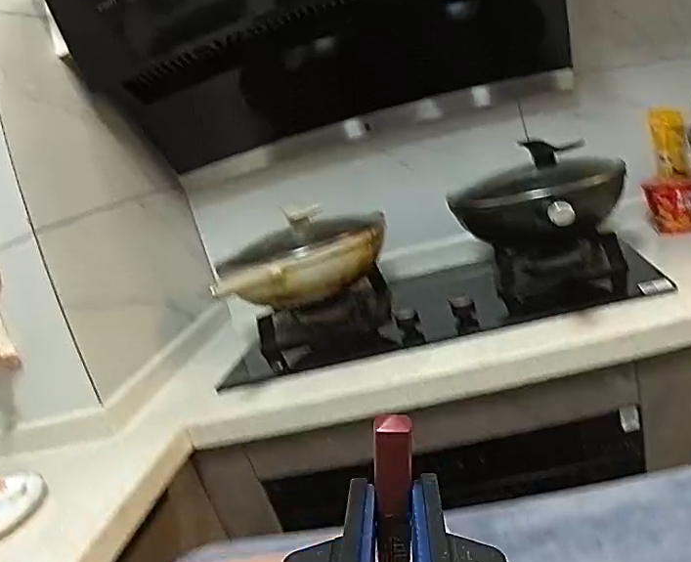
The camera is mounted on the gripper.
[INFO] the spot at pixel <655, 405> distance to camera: 0.77 m
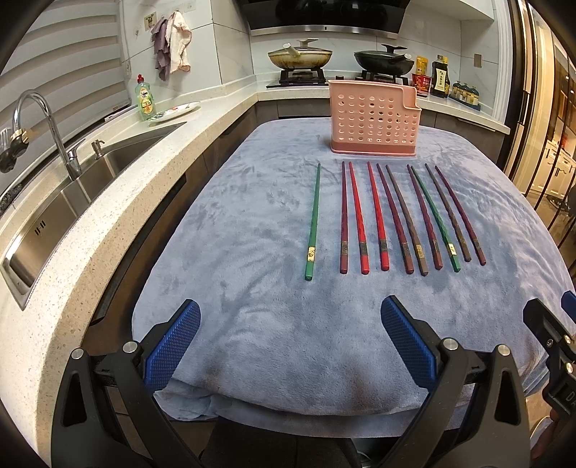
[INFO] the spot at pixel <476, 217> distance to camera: 0.25 m
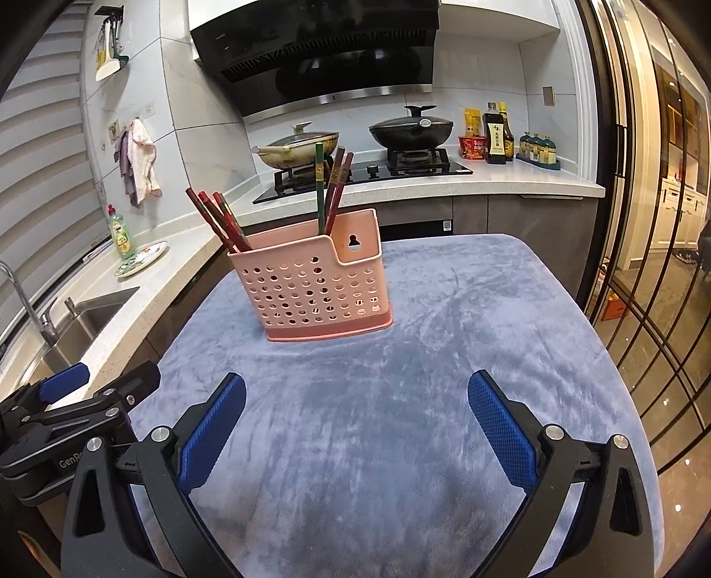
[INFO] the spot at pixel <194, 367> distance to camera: 0.36 m
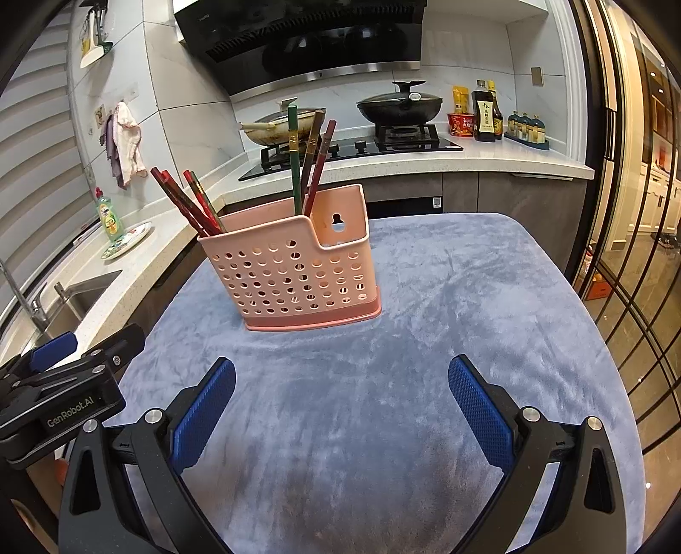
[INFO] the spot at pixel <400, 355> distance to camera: 0.27 m
